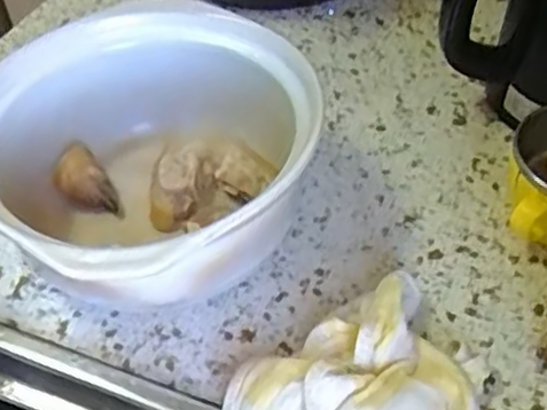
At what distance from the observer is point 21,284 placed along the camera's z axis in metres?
0.454

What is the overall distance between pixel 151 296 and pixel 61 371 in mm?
71

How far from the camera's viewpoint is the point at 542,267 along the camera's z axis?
17.42 inches

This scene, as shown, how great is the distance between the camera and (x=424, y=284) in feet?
1.435

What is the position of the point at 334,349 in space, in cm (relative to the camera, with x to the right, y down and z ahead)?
(3.3, 7.9, 39.1)

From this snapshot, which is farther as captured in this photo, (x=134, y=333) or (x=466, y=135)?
(x=466, y=135)

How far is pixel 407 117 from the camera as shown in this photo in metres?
0.544

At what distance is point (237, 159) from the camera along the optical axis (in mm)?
473

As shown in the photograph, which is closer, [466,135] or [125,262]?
[125,262]

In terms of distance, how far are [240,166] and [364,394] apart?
17.7cm

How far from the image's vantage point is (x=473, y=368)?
0.383 meters

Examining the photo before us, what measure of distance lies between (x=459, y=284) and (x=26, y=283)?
0.879 ft

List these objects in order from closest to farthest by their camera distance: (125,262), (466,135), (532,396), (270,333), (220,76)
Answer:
(125,262) → (532,396) → (270,333) → (220,76) → (466,135)

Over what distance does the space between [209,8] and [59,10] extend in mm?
244

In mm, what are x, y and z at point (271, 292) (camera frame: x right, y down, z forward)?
(-1, 53, 439)

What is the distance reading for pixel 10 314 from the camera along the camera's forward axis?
439mm

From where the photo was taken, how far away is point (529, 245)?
17.66 inches

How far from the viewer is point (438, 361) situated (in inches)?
14.86

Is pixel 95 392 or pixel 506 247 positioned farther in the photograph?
pixel 506 247

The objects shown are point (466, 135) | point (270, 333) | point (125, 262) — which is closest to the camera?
point (125, 262)

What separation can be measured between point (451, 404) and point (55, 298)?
0.792 ft

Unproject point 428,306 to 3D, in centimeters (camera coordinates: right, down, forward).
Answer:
(9.2, 6.0, 42.5)

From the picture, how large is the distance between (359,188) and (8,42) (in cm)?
34.7
